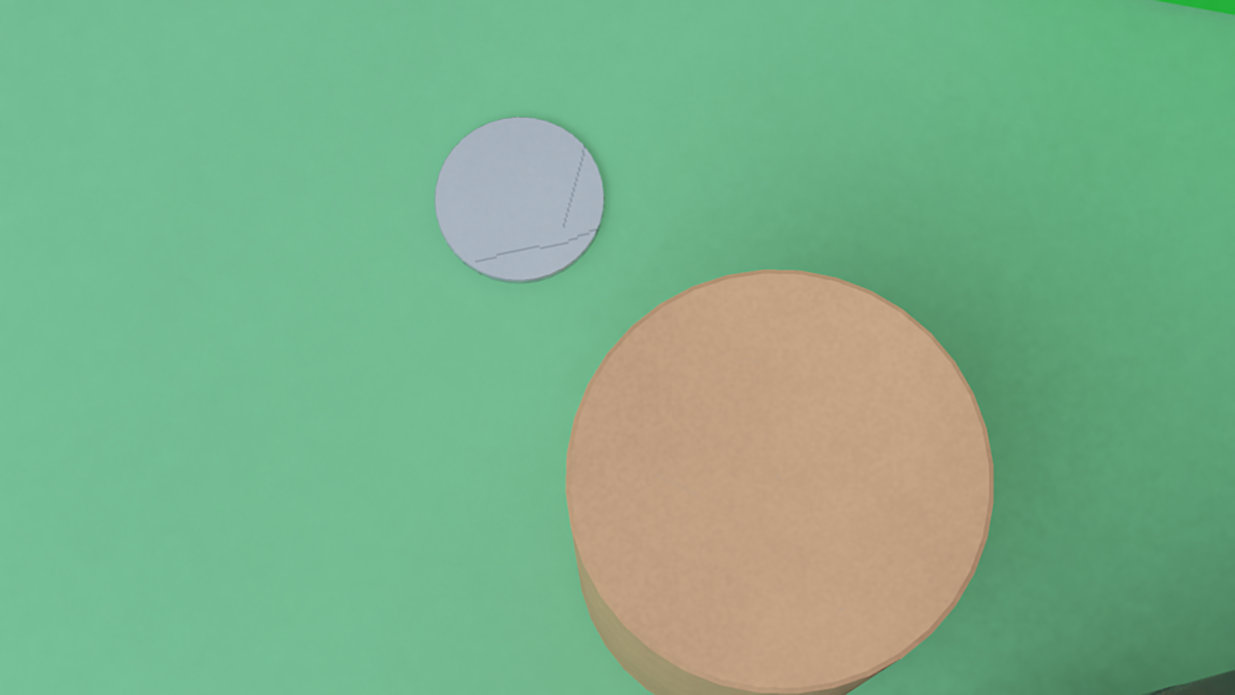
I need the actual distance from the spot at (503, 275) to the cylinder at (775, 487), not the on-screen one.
0.087 m
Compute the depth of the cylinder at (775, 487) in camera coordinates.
0.269 m
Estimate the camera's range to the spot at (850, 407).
0.271 m
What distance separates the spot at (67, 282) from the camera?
0.346 m
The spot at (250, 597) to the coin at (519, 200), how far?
0.069 m
